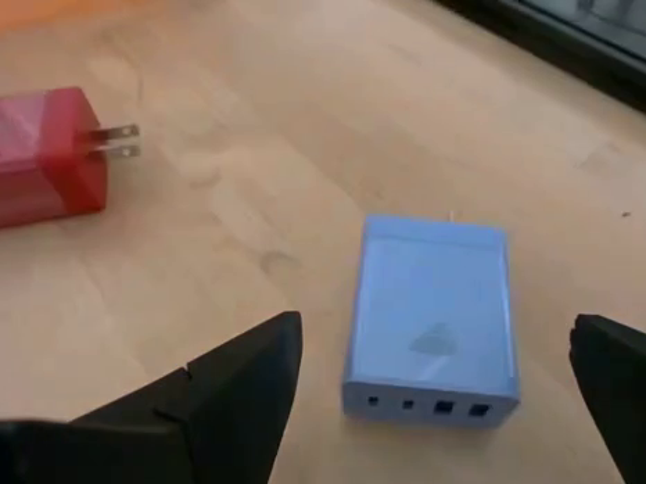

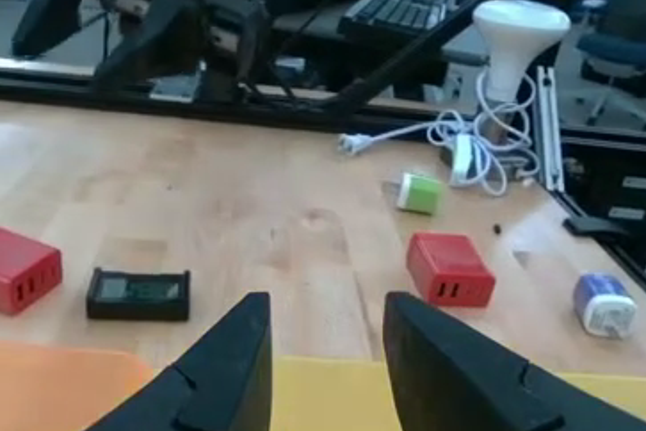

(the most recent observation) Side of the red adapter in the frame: left.
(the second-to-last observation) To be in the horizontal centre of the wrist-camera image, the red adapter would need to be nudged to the right.
